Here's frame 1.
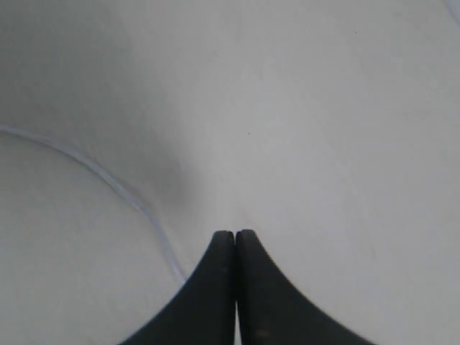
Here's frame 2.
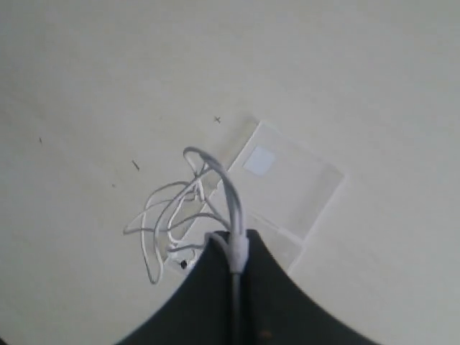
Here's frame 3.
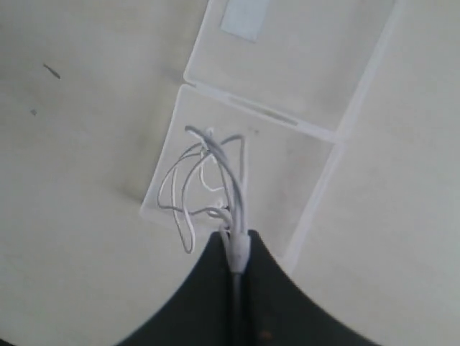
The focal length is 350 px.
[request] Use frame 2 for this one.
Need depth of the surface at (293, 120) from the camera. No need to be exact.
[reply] around 16 inches
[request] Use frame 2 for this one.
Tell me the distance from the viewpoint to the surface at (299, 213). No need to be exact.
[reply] around 15 inches
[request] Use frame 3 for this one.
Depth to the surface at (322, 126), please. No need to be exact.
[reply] around 9 inches
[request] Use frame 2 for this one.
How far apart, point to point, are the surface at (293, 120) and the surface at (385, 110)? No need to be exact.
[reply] around 4 inches
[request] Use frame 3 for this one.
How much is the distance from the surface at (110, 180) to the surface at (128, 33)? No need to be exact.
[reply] around 4 inches
